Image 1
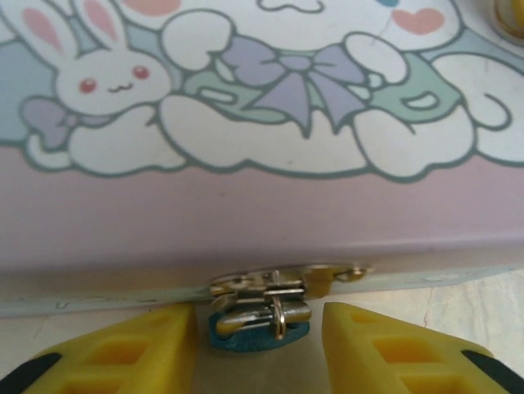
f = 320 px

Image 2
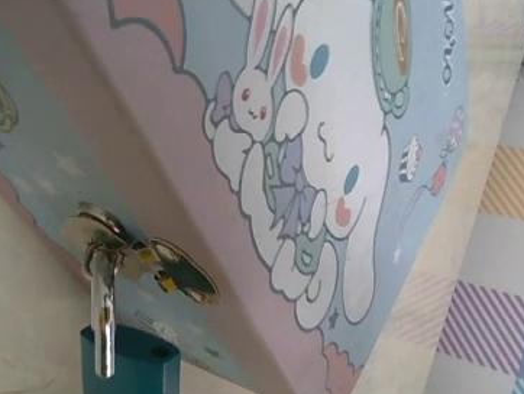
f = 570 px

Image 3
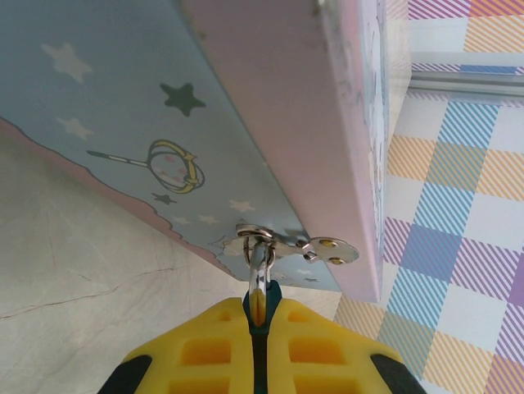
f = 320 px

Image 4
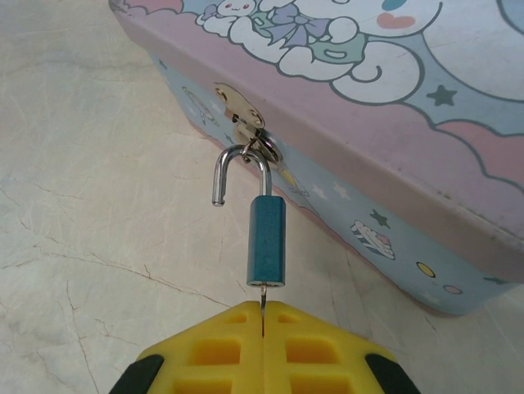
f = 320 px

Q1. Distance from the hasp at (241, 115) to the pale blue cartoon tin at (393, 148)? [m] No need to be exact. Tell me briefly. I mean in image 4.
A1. Around 0.05 m, point to point.

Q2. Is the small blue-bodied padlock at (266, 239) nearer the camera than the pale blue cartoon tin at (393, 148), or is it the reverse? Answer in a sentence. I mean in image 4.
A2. The pale blue cartoon tin sits closer.

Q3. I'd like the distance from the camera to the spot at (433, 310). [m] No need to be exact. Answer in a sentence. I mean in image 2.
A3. I'd say 0.56 m.

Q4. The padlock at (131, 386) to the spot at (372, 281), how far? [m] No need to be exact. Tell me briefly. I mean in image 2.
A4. 0.08 m or so.

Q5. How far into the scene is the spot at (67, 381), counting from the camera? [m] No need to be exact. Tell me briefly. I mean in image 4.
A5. Roughly 0.13 m from the viewpoint.

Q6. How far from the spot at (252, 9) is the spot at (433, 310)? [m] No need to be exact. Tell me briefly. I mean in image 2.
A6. approx 0.52 m

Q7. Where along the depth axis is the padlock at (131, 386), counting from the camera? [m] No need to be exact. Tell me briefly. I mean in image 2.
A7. 0.12 m, roughly.

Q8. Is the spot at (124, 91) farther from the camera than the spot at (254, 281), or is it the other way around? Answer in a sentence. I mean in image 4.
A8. The spot at (124, 91) is deeper.

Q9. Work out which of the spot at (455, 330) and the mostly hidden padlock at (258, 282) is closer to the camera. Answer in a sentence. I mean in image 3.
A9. The mostly hidden padlock at (258, 282) is closer.

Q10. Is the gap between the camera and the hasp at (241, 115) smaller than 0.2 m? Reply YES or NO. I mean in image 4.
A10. YES

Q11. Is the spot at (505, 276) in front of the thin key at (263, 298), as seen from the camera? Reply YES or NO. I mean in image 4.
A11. YES

